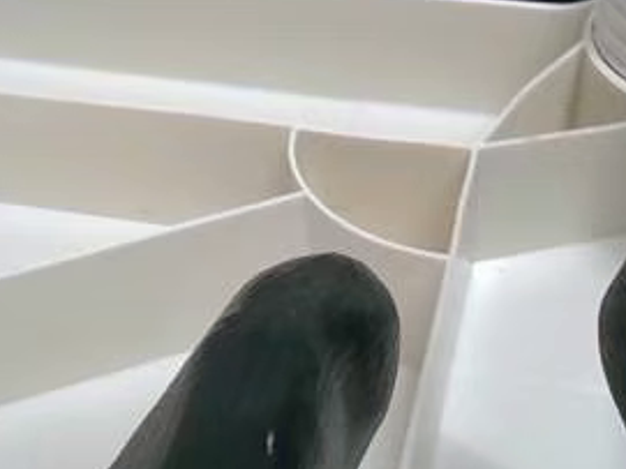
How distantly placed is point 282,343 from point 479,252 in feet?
0.443

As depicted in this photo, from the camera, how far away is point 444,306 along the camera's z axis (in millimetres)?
183

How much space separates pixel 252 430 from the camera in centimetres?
6.6

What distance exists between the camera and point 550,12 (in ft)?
0.726

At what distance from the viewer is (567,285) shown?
0.655 feet

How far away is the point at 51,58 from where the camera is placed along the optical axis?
0.856ft

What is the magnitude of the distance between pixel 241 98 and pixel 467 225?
84mm

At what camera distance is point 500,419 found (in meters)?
0.174

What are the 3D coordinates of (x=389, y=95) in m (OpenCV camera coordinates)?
(0.020, -0.036, 0.243)

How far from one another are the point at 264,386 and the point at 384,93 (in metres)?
0.181

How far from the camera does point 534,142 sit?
7.62 inches

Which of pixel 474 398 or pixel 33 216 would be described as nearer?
pixel 474 398

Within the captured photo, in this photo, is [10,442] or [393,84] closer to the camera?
[10,442]

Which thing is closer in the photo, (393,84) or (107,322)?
(107,322)

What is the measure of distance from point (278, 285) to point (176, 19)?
0.564ft

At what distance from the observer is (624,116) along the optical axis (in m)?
0.204

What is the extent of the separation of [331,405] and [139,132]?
14.8 cm

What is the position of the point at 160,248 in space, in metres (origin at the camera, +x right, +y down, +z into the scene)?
(-0.028, 0.002, 0.183)

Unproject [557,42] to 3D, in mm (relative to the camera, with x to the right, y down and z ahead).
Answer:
(60, -47, 224)

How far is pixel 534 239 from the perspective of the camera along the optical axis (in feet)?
0.675

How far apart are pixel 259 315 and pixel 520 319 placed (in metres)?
0.123
